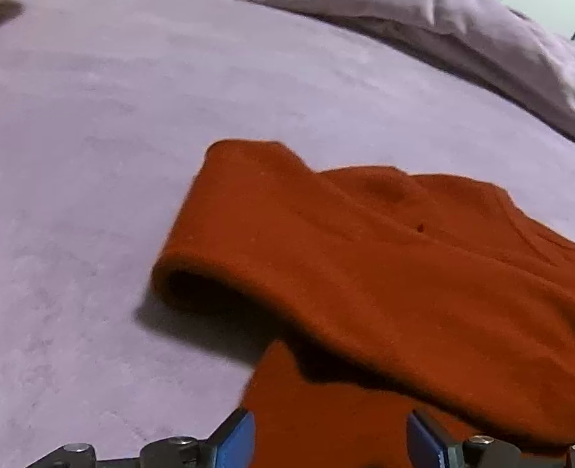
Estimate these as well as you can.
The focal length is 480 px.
(1) Of the rumpled purple duvet @ (452, 28) and the small red knitted cardigan @ (388, 291), which one is farther from the camera? Tell me briefly.
Solution: The rumpled purple duvet is more distant.
(2) What distance separates point (159, 358) from the camera? I need it in millimeters. Tell me briefly.
Solution: I'd estimate 194 millimeters.
(3) how far away is point (401, 200) from the camera in this shot
I need it in millimeters. Tell me briefly.
Solution: 338 millimeters or so.
(4) How much distance separates the camera from point (526, 27)? I need it in millimeters. Tell me briefly.
Solution: 733 millimeters or so.
(5) Tell me the distance from the camera to point (572, 139). I need it in millimeters. Tell me briefly.
Solution: 743 millimeters.
(6) please estimate depth for point (148, 428)
I need it in millimeters. Tell me briefly.
Solution: Around 166 millimeters.
(7) please estimate depth for point (144, 202)
I need it in millimeters. Tell me briefly.
Solution: That's 273 millimeters.
